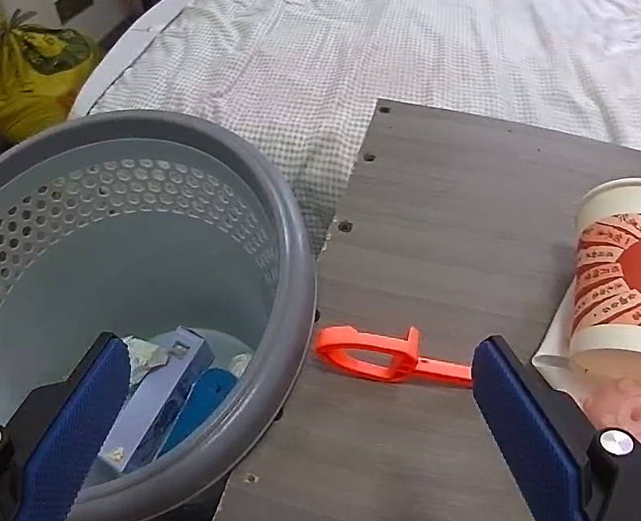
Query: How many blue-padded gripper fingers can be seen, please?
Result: Two fingers
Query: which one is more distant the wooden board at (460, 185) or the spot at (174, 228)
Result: spot at (174, 228)
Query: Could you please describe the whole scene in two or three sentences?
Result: A grey bin with a perforated band holds a pale box and some other discarded items, and next to it is a grey wood-grain board. A bright orange-red plastic object and a patterned paper cup are seen at the board, with a pale checked cloth behind. Blue-padded gripper fingers reach in from the bottom of the view.
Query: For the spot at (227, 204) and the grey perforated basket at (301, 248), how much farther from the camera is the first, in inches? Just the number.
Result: 3.3
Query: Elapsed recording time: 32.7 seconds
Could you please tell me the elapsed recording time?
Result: 32.7 seconds
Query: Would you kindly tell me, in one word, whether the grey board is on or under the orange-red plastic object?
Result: Under
